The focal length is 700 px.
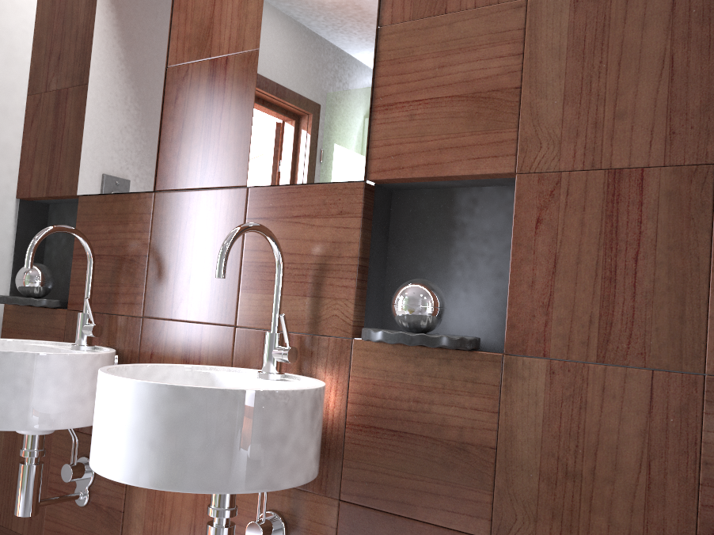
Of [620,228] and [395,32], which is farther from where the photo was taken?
[395,32]

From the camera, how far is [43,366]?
4.88 feet

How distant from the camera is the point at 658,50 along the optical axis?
113 centimetres

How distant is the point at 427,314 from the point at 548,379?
9.2 inches

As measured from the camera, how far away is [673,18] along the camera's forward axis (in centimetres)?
113

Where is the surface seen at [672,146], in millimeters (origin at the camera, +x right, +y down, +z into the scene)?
(493, -189, 1107)

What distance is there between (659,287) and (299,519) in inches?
32.6

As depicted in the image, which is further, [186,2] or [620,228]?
[186,2]

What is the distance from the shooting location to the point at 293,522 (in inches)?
56.2

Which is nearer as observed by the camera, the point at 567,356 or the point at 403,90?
the point at 567,356

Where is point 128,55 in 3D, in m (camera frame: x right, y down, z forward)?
(-0.61, -0.57, 1.88)

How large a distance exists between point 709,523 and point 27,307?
180 centimetres

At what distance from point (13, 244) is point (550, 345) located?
1665 mm

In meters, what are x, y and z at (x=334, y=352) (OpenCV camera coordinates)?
(-0.05, 0.17, 1.42)

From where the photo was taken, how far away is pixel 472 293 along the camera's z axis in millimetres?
1392

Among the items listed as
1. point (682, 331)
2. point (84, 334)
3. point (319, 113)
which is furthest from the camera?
point (84, 334)

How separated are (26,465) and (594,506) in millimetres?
1284

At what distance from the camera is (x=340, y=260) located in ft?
4.70

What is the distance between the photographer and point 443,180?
1.36 metres

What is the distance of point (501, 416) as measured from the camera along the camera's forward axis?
47.7 inches

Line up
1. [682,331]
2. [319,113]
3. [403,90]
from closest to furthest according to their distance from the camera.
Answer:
[682,331] < [403,90] < [319,113]

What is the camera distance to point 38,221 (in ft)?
7.16

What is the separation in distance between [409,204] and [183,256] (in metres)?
0.58
